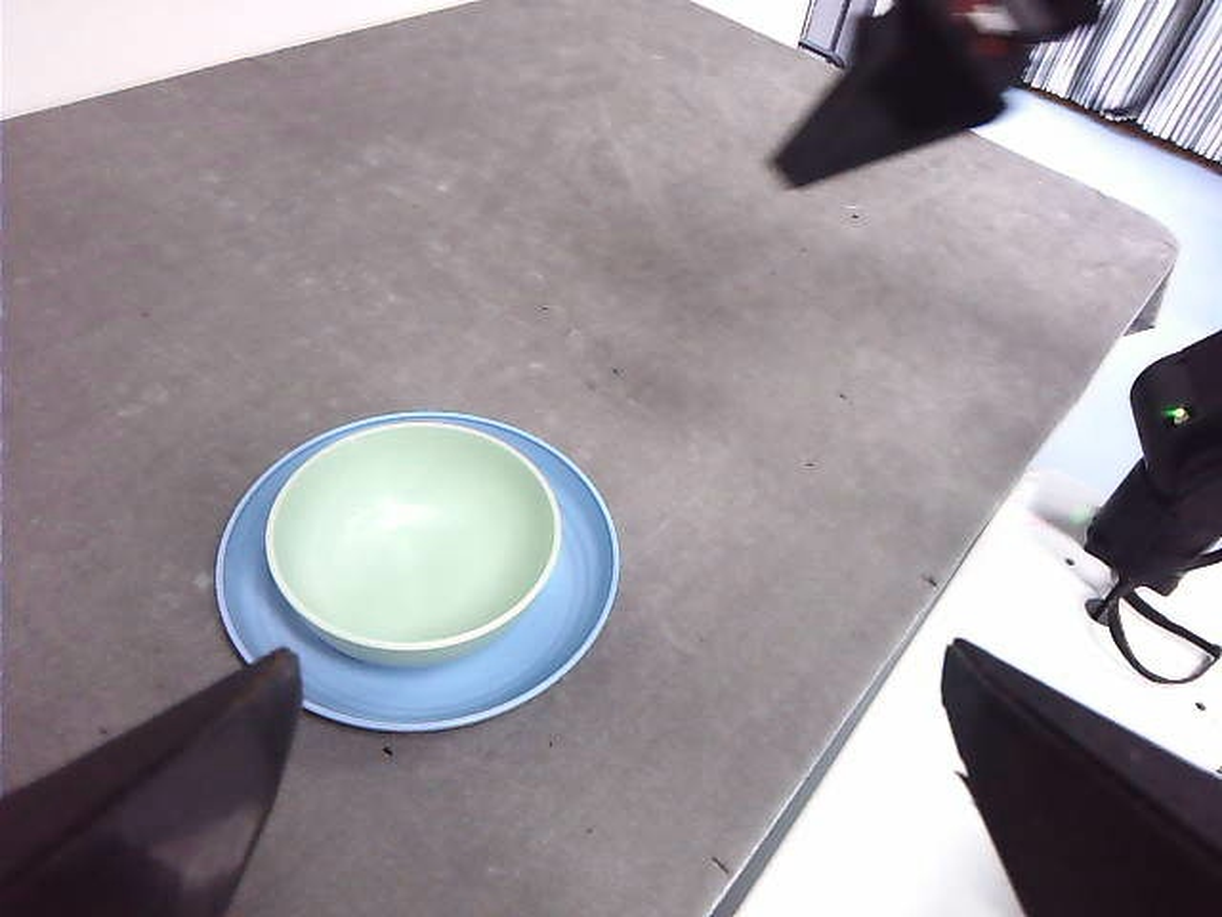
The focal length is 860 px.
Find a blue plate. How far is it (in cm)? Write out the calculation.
Location: (461, 692)
Edges: (216, 572), (617, 572)
Span in the image = 617 - 216 = 401 px
True span ≈ 20.6 cm
Distance from the camera = focal length * true span / span in the image = 860 * 20.6 / 401 = 44.2 cm
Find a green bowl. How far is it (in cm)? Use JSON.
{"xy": [413, 535], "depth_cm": 48.0}
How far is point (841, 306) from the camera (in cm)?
70.3
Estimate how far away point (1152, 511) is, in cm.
50.3
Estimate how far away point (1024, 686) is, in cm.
10.5
